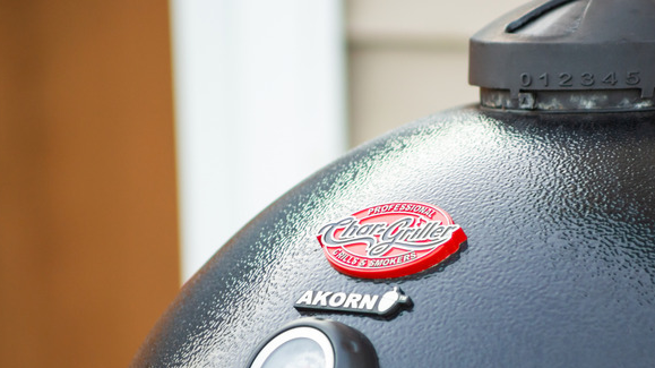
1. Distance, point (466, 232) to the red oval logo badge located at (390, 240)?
That's roughly 5 centimetres.
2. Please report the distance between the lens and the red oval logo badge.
It's roughly 89 centimetres from the lens.
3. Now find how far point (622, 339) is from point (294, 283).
Estimated: 22 centimetres.
